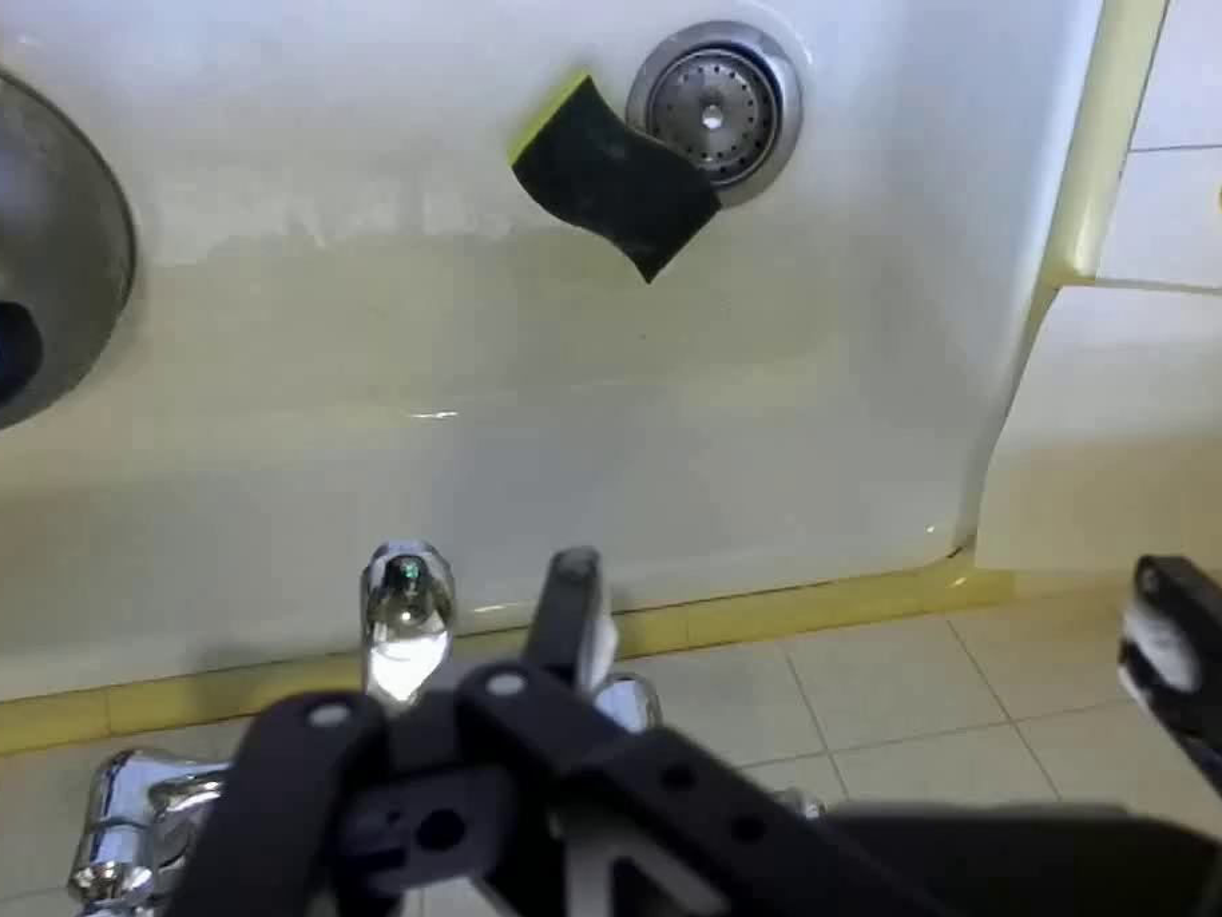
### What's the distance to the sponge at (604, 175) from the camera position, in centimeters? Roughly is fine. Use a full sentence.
The estimated depth of the sponge at (604, 175) from the camera is 58 cm.

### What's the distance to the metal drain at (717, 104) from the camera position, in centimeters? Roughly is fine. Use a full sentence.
The estimated depth of the metal drain at (717, 104) from the camera is 60 cm.

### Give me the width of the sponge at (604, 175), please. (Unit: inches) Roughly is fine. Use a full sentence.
The span of the sponge at (604, 175) from edge to edge is 3 in.

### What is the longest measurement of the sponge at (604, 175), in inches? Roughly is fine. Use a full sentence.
Along its longest axis, the sponge at (604, 175) measures 4 in.

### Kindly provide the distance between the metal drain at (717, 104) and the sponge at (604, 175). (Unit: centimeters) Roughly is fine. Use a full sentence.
The distance separating the metal drain at (717, 104) and the sponge at (604, 175) is roughly 9 cm.

